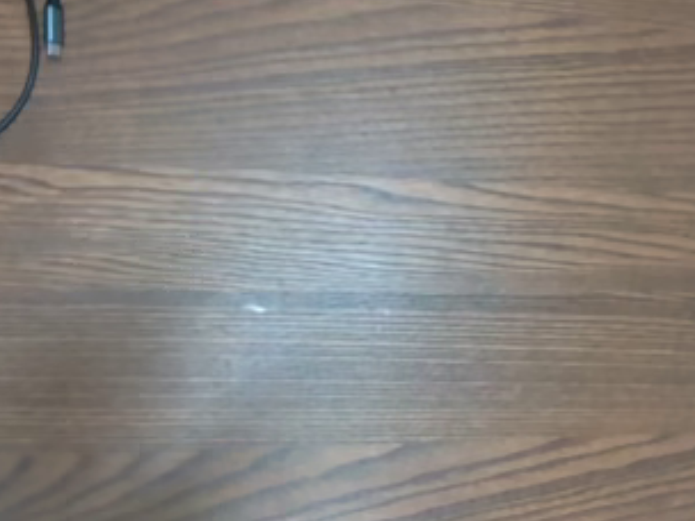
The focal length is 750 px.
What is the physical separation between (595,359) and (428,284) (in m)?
0.12

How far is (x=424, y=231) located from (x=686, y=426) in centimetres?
22.2

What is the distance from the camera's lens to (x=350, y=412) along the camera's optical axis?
0.45m

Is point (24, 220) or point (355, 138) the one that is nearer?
point (24, 220)

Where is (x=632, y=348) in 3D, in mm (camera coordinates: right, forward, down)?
(190, 490, 59)

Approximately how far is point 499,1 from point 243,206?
22.6cm

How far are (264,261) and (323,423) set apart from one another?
10.3 centimetres

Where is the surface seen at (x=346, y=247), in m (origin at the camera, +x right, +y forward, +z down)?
(0.000, 0.457, -0.008)

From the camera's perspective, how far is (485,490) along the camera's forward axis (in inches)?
17.96

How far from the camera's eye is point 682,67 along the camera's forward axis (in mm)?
527

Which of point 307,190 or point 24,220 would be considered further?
point 307,190

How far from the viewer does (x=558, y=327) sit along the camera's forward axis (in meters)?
0.48

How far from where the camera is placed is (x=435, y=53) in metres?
0.49

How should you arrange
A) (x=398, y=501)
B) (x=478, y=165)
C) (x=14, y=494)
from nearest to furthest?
(x=14, y=494), (x=398, y=501), (x=478, y=165)

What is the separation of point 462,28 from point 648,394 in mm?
272

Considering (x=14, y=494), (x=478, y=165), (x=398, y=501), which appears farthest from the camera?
(x=478, y=165)

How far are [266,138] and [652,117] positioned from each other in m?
0.27

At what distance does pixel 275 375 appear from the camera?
1.437ft

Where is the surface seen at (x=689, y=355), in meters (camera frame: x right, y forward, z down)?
(0.232, 0.498, 0.064)

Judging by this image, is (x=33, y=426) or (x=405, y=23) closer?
(x=33, y=426)

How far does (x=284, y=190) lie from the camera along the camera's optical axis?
454mm

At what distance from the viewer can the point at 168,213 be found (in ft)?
1.43

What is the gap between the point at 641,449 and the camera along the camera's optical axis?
0.48 meters
